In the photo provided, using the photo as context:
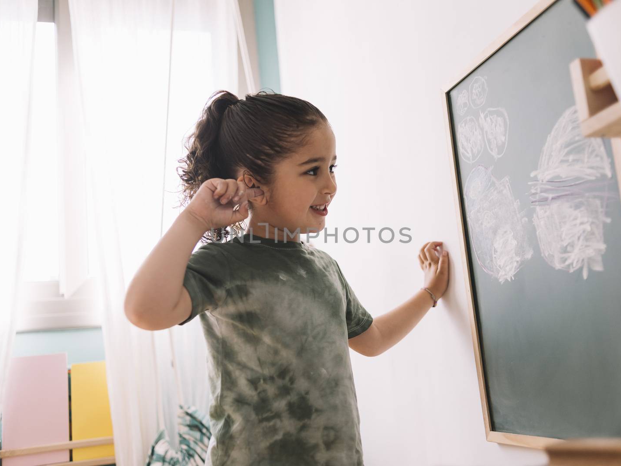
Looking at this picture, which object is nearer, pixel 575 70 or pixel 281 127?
pixel 575 70

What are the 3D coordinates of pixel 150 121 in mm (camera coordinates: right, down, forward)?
(-527, -365, 1702)

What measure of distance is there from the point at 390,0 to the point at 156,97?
95cm

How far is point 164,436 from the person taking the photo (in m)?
1.52

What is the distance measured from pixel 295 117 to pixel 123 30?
115 cm

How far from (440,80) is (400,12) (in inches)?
8.3

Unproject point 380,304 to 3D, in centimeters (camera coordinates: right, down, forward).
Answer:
(16, 16, 118)

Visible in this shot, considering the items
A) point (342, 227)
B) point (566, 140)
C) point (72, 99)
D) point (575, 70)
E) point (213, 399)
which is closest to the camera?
point (575, 70)

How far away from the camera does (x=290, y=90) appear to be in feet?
5.81

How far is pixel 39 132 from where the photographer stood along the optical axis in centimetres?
179

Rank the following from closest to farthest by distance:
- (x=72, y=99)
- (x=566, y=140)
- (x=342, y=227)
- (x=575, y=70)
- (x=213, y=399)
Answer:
(x=575, y=70) → (x=566, y=140) → (x=213, y=399) → (x=342, y=227) → (x=72, y=99)

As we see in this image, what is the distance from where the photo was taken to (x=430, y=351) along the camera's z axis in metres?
0.97

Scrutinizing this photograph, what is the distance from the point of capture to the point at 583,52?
0.54 meters

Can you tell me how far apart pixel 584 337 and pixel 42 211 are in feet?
5.62

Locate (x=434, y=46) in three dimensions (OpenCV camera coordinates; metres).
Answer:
(0.21, -0.32, 0.88)

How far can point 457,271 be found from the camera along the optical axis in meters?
0.87

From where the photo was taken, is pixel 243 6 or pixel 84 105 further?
pixel 243 6

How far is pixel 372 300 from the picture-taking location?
123cm

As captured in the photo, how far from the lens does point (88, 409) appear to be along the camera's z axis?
5.23 ft

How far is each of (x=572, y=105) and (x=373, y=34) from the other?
0.66 meters

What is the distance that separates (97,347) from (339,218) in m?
0.93

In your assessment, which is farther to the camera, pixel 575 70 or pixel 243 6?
pixel 243 6

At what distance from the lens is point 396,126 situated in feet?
3.42
